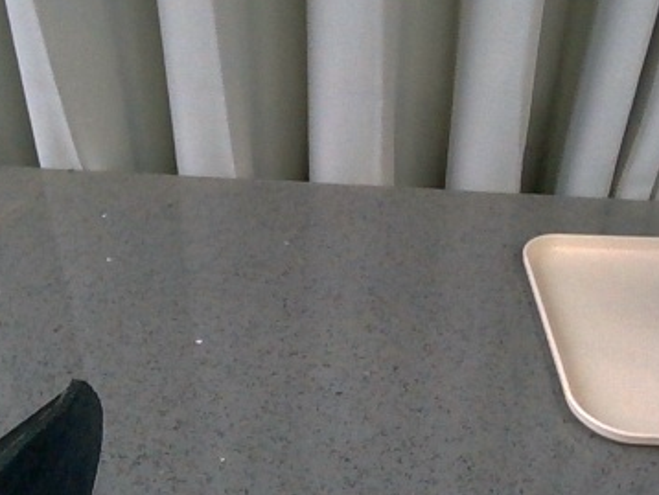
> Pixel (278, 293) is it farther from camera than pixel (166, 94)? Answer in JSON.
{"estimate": false}
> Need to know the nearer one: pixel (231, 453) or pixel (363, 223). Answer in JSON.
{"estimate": "pixel (231, 453)"}
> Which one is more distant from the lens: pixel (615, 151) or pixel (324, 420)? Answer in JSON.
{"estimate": "pixel (615, 151)"}
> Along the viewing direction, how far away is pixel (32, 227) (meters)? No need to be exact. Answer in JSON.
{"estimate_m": 0.62}
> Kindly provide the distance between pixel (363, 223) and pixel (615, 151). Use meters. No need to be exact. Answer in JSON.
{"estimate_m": 0.24}
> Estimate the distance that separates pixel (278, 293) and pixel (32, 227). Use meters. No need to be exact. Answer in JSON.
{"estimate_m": 0.24}
